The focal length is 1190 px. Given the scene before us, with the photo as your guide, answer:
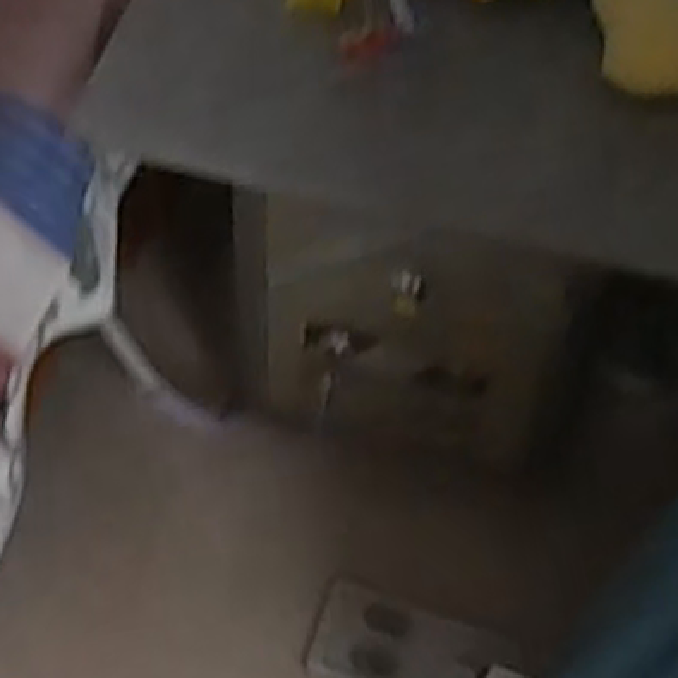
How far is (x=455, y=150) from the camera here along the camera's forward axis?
1151mm

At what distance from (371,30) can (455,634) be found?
698mm

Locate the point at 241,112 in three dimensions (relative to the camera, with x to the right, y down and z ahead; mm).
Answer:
(-95, -221, 1144)

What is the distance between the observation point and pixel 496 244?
45.05 inches

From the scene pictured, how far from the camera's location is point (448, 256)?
3.825 feet

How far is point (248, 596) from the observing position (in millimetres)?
1440

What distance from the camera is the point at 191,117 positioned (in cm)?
115.5

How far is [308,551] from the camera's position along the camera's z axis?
144.7 centimetres

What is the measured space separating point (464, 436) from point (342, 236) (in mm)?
333

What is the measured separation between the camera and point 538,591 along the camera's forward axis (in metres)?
1.37

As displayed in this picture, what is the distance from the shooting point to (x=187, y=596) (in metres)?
1.44

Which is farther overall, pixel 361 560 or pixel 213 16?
pixel 361 560

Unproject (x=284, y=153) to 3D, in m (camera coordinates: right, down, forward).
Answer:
(-0.053, -0.179, 1.136)

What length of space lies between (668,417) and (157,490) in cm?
65.1

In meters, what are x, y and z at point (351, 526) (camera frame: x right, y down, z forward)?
(0.014, 0.219, 1.444)

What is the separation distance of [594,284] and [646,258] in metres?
0.06

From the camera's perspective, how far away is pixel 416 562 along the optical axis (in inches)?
56.25

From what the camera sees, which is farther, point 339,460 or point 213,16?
point 339,460

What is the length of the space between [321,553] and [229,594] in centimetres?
11.9

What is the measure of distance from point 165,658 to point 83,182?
0.58 meters
